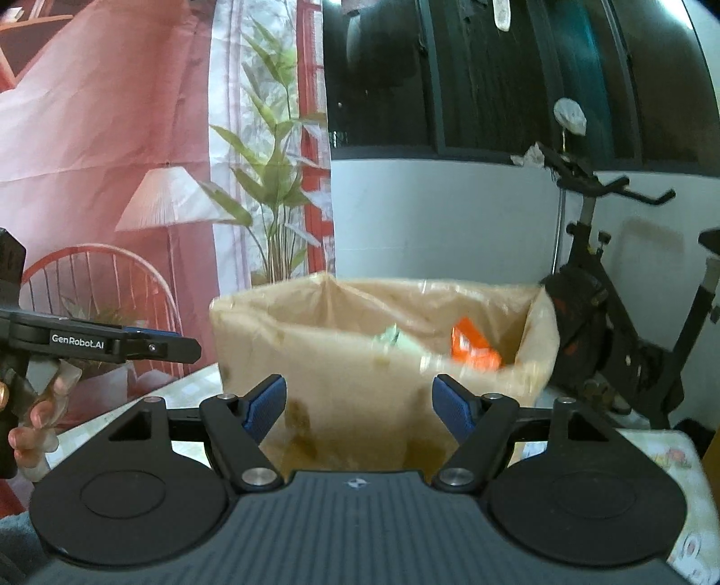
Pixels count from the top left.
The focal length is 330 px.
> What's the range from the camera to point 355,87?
127.1 cm.
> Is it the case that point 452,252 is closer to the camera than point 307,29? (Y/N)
N.
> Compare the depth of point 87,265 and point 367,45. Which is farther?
Point 367,45.
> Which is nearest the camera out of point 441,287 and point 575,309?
Point 441,287.
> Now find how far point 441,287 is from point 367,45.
143.8 cm.
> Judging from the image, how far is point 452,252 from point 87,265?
125.7 cm.
